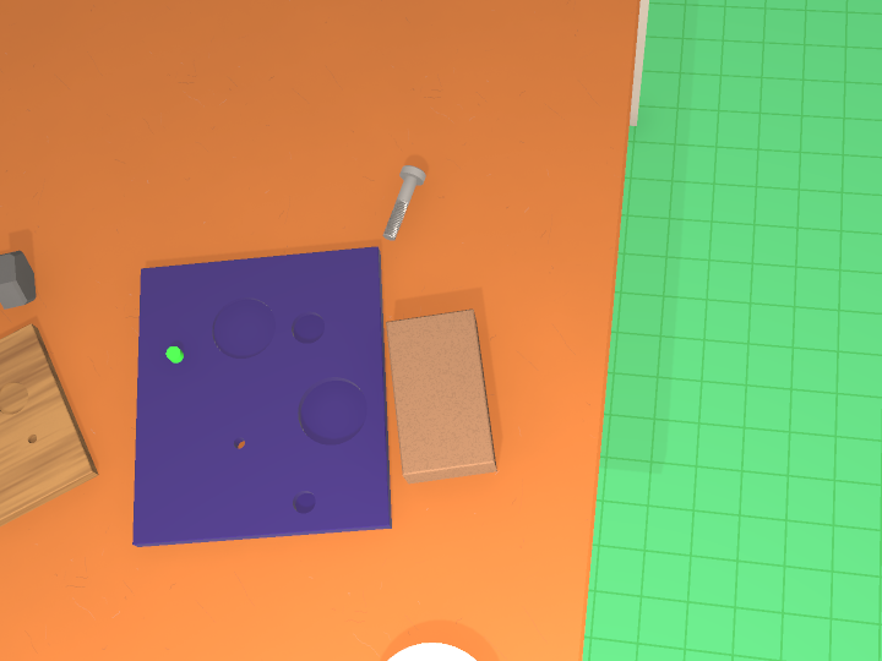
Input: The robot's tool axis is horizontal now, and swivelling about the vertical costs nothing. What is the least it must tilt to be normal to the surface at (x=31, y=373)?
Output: About 90°.
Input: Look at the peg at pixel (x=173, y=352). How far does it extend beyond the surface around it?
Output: About 0.6 cm.
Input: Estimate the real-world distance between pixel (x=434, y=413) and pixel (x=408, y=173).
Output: About 15.1 cm.
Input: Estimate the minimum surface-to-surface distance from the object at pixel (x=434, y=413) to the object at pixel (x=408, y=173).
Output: About 5.7 cm.
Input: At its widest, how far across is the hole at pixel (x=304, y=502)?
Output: About 1.3 cm.
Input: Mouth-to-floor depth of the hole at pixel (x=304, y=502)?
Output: About 0.7 cm.
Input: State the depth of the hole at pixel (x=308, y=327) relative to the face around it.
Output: About 0.5 cm.
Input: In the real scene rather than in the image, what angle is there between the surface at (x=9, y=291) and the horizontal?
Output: About 60°.
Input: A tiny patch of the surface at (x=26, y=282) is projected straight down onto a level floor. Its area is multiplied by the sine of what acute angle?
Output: About 0°.
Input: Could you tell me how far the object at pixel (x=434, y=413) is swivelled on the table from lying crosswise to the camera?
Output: About 83°.
